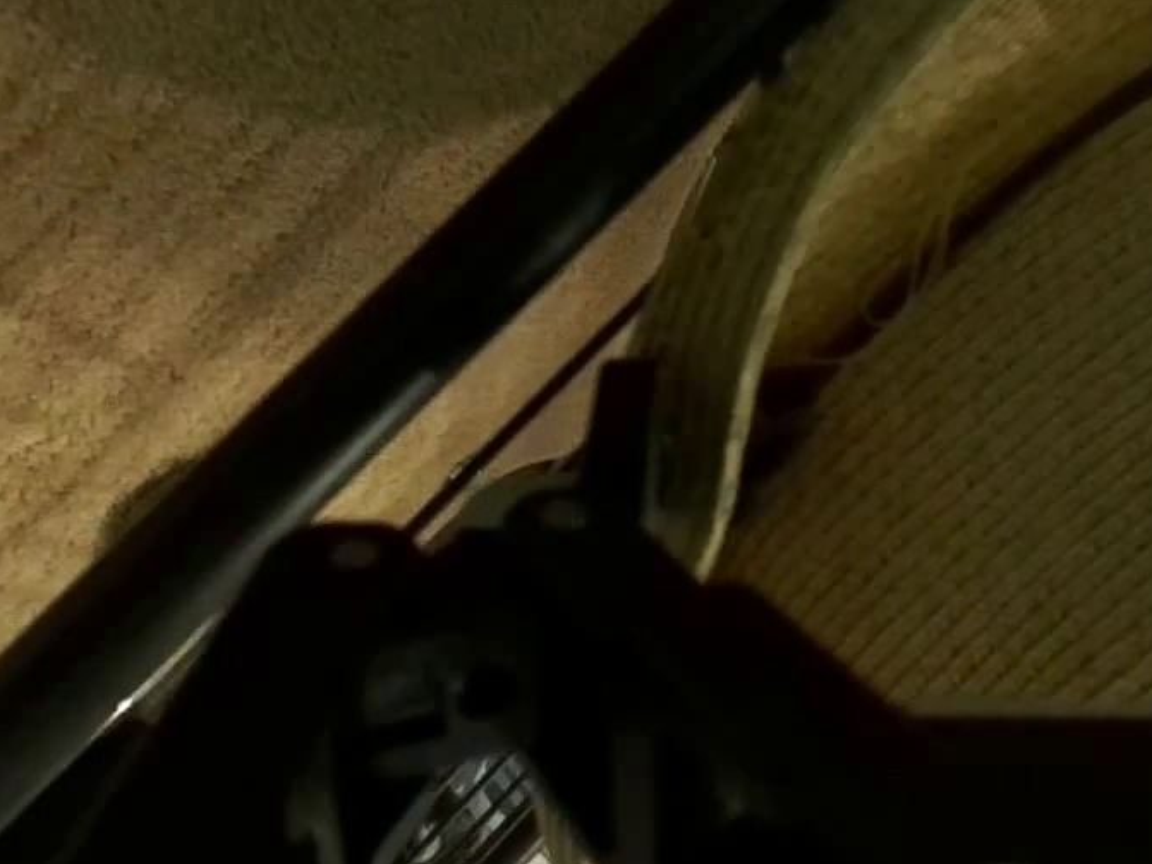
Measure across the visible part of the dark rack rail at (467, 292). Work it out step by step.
Actual span ~ 1.3 cm
Opposite edges: (422, 246), (501, 327)
Span in pixels = sqrt((501 - 422)**2 + (327 - 246)**2) = 113 px
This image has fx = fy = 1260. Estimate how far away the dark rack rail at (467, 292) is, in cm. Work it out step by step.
Depth = focal length * actual span / span in pixels = 1260 * 1.3 / 113 = 14.5 cm
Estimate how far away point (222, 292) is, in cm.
33.4
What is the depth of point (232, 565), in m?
0.138
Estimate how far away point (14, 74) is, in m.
0.244
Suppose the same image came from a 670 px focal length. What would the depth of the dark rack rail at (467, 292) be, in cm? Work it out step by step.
Depth = focal length * actual span / span in pixels = 670 * 1.3 / 113 = 7.7 cm
